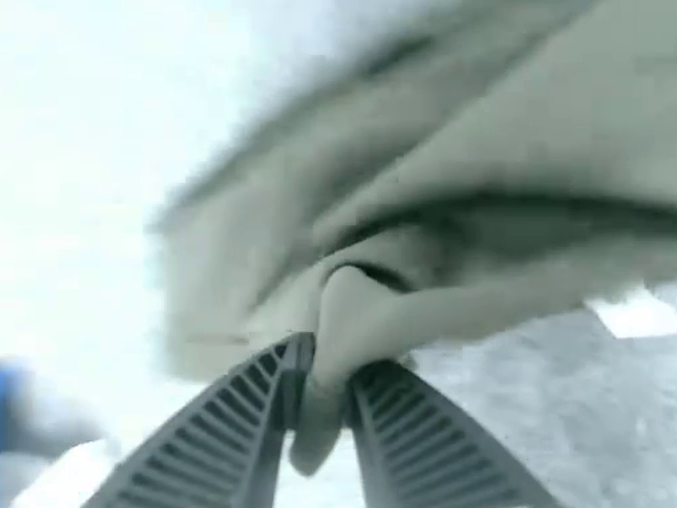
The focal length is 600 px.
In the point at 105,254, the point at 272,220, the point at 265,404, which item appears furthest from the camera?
the point at 105,254

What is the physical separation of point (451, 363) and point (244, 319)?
0.304ft

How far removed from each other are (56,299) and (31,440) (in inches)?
2.65

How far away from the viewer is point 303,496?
260 millimetres

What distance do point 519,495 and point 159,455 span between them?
0.044 m

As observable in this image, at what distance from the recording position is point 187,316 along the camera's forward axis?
0.713 ft

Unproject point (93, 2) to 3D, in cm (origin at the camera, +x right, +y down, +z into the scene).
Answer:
(-9.7, -10.0, 23.9)

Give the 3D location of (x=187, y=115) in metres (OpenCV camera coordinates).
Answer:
(-0.061, -0.056, 0.243)

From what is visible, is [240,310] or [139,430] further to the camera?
[139,430]

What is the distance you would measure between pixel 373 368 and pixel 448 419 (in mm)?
19

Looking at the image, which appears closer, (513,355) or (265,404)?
(265,404)

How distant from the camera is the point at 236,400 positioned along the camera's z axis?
9.0 cm

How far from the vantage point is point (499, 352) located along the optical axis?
9.49 inches

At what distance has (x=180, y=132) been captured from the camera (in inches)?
9.62

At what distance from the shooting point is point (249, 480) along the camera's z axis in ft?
0.246

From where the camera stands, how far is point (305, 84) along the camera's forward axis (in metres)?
0.234

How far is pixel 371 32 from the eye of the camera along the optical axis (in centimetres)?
22.8

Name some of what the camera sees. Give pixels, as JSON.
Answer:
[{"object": "olive shirt", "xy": [489, 194]}]
